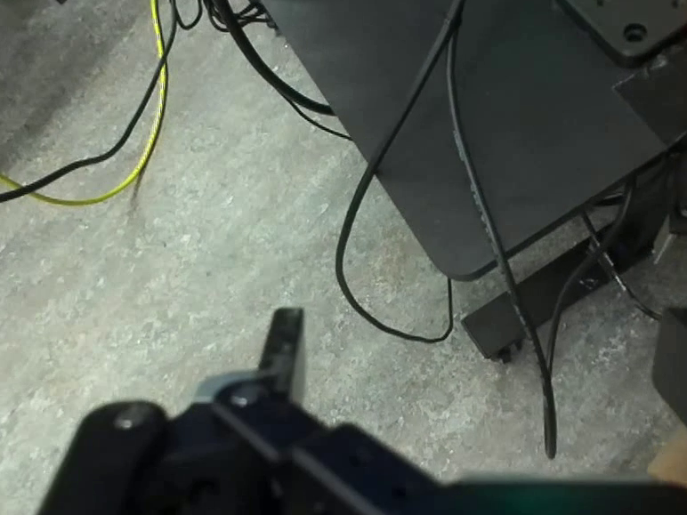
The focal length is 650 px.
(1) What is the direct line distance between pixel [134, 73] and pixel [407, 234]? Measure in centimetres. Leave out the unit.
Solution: 79.2
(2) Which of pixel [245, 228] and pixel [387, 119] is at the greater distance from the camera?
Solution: pixel [245, 228]
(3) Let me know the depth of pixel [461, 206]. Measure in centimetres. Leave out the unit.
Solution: 34.8
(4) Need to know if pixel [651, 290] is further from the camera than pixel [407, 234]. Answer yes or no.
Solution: No.
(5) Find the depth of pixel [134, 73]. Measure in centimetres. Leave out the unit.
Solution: 151.1
